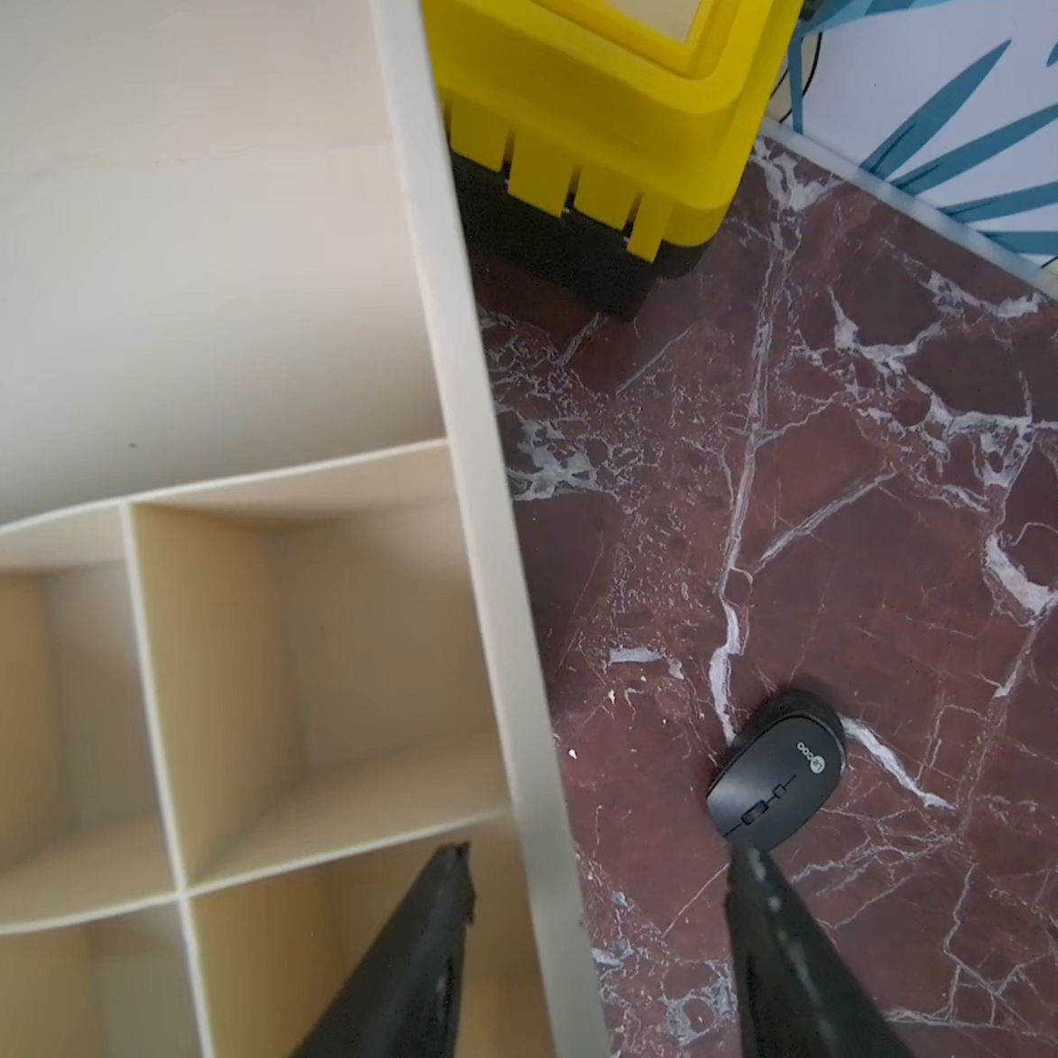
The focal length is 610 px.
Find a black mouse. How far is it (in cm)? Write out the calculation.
Pixel: (776, 782)
Opposite edges: (727, 838), (831, 706)
Size in pixels = √((831 - 727)² + (838 - 706)²) = 168 px
Real size ≈ 9.8 cm
Distance from the camera = focal length × real size / size in pixels = 610 × 9.8 / 168 = 35.6 cm
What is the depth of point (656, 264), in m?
0.276
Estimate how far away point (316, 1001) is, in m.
0.117
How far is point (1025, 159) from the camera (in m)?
0.397
